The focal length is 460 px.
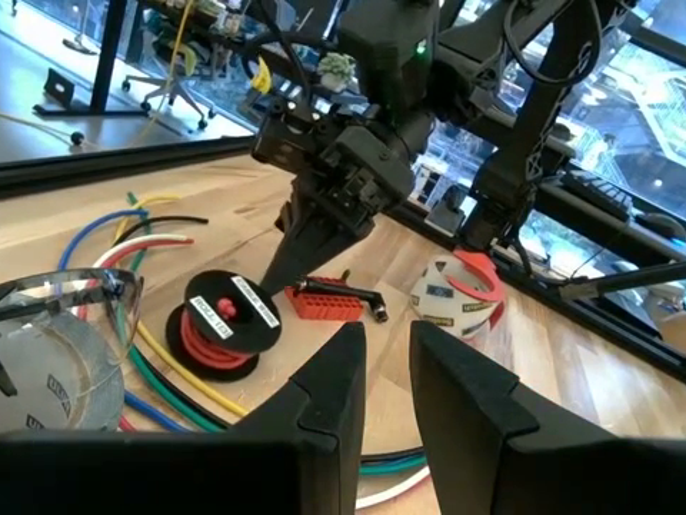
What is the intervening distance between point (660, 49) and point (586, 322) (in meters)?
3.115

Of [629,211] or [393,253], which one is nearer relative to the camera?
[393,253]

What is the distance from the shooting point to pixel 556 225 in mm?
1052

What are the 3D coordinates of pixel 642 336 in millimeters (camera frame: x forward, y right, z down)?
(701, 452, 120)

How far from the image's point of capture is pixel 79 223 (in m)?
0.368

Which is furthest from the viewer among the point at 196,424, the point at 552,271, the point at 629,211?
the point at 629,211

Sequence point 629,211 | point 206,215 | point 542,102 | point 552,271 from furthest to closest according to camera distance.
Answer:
point 629,211, point 552,271, point 542,102, point 206,215

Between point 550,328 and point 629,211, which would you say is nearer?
point 550,328

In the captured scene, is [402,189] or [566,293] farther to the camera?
[566,293]

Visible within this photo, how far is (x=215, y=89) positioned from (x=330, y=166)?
11.148 feet

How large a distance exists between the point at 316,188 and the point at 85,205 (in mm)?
216

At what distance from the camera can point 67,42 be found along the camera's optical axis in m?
3.547

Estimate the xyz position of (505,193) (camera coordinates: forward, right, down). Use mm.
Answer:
(652, 227, -89)

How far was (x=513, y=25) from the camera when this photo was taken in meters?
0.411

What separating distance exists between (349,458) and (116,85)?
380.5 cm

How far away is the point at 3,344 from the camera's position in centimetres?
13.7

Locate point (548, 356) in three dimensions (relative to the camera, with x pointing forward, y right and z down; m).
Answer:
(0.542, 0.239, 0.116)

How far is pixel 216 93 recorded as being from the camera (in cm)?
336.0

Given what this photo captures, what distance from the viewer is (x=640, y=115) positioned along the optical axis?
3.050 metres

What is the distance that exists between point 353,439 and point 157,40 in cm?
349.2

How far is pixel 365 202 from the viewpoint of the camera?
31.2 cm

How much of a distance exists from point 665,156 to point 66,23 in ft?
14.911

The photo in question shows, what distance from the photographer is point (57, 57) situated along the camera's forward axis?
10.548 feet
